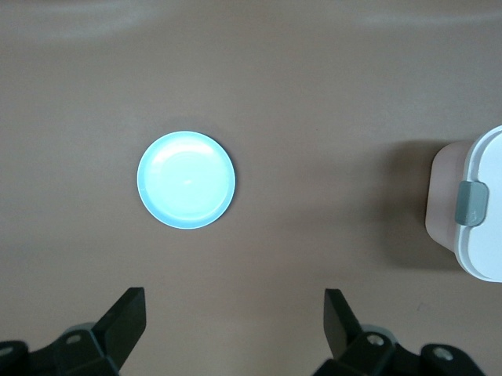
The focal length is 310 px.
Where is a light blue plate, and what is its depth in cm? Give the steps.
Location: (186, 178)
Endpoints: (151, 145), (221, 215)
Size in pixels = √((221 − 151)² + (215 − 145)²) = 99 px
True size ≈ 18.8 cm
Distance = focal length × true size / size in pixels = 310 × 18.8 / 99 = 58.9 cm
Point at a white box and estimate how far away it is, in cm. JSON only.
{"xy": [480, 207], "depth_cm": 43.8}
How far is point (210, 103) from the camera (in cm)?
57.4
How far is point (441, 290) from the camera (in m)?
0.617
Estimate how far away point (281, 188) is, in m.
0.593
